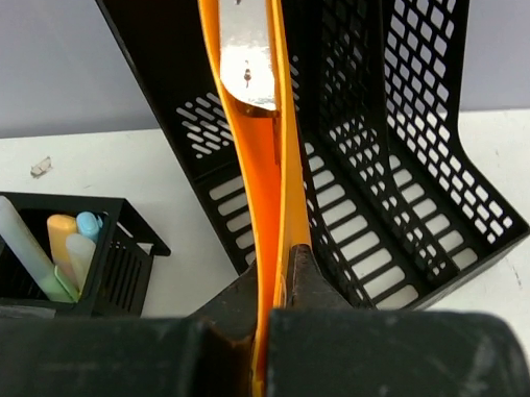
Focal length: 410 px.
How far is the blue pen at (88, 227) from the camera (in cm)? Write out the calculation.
Real size: about 2.2 cm
Opposite edges: (88, 212), (88, 238)
Size in the image = 238 - 212 = 26 px
Depth = focal length * real size / size in the image = 410 * 2.2 / 26 = 34.7 cm
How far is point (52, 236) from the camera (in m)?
0.336
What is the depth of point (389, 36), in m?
0.404
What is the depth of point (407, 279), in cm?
43.2
